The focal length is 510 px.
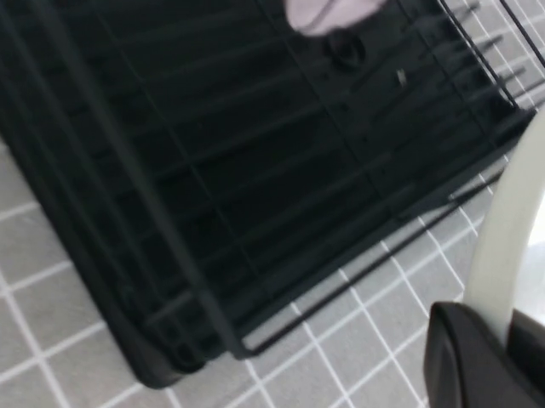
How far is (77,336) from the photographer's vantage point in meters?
0.27

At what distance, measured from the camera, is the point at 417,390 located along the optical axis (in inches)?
13.78

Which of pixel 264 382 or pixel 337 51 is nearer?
pixel 264 382

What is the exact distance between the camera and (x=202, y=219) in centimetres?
31.5

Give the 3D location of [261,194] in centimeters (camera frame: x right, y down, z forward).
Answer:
(-0.6, -1.1, 34.0)

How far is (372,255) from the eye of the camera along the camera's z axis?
1.234 ft

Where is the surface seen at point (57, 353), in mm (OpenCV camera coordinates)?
(-109, 73, 266)

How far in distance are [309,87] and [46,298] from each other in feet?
0.77

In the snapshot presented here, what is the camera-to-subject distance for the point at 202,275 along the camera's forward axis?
18.0cm

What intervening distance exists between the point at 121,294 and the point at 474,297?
20.3 cm

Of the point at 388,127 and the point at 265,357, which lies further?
the point at 388,127

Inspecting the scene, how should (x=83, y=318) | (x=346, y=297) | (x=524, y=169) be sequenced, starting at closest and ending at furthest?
(x=524, y=169) < (x=83, y=318) < (x=346, y=297)

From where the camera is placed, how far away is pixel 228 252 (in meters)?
0.32

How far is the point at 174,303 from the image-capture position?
0.644 ft

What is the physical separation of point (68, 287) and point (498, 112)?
1.291ft

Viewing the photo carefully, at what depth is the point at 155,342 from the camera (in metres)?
0.26

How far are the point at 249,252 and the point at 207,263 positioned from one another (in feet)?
0.09

